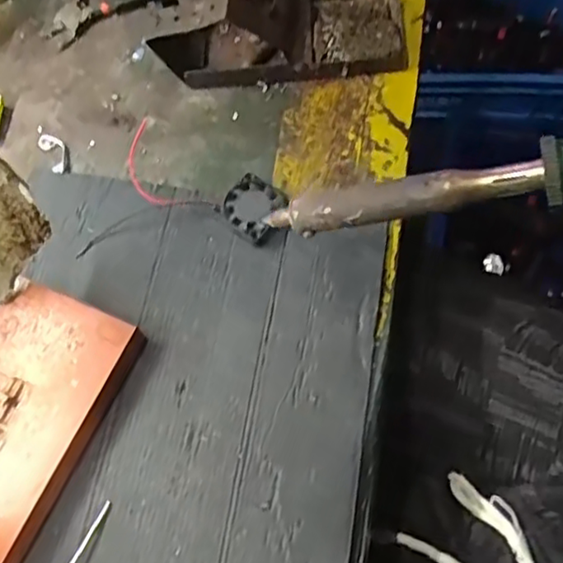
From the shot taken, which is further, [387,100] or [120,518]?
[387,100]

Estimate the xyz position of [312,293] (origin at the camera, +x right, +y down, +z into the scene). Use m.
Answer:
(0.019, 0.008, 0.405)

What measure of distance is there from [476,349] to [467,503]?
0.321ft

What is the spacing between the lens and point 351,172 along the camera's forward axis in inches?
17.57

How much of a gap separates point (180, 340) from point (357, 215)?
0.15 meters

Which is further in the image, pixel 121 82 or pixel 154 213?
pixel 121 82

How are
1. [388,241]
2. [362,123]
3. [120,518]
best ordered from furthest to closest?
[362,123]
[388,241]
[120,518]

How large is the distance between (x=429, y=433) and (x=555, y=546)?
0.334ft

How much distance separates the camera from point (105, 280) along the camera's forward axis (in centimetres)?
42.9

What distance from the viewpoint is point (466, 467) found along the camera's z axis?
453 mm

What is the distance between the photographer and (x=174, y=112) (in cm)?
48.1

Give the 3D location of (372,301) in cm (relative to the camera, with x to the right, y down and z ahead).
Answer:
(5.6, 1.2, 40.2)

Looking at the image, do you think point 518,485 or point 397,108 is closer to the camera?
point 518,485

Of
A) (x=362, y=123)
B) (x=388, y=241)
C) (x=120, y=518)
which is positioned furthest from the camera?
(x=362, y=123)

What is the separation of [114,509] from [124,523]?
1.1 cm

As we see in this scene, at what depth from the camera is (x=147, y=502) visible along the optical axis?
1.211 ft

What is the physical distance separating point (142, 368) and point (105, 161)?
6.36 inches

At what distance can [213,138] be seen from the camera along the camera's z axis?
18.59 inches

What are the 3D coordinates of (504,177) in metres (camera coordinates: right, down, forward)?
(0.099, -0.047, 0.297)

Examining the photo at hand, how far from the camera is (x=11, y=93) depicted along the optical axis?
20.07 inches

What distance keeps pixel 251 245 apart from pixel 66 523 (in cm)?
19.8

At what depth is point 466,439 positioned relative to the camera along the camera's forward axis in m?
0.45

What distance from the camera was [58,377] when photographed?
1.254ft
